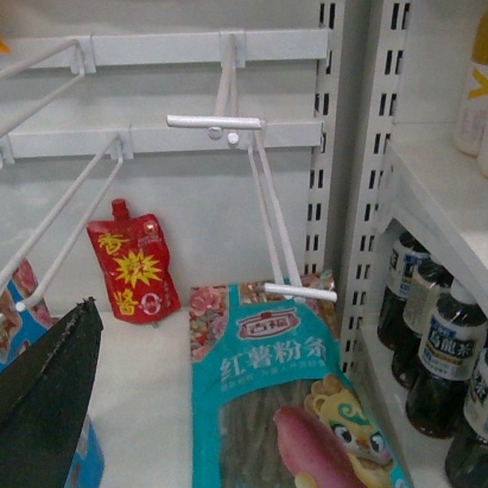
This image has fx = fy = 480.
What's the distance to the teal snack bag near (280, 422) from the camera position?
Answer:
It's about 18.4 in away.
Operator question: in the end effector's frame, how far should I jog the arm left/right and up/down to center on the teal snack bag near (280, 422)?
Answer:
Move the gripper 0.9 in to the right and 13.4 in down.
